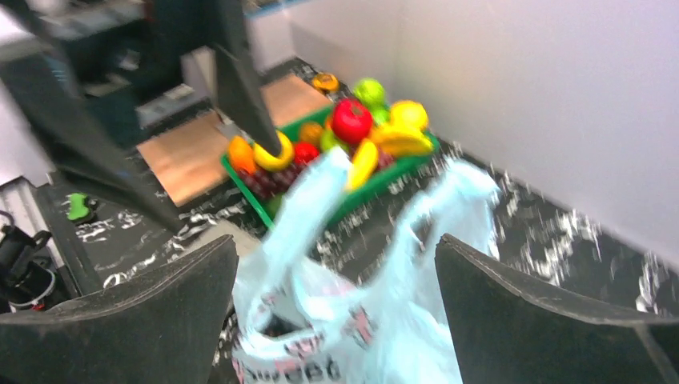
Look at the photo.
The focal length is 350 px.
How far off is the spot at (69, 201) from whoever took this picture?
Roughly 71.0 cm.
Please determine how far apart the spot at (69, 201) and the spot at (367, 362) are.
It's about 71.6 cm.
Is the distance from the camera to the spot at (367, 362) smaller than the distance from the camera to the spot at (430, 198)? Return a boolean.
false
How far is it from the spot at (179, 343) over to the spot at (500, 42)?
Around 63.4 cm.
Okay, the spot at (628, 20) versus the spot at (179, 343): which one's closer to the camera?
Pretty sure it's the spot at (179, 343).
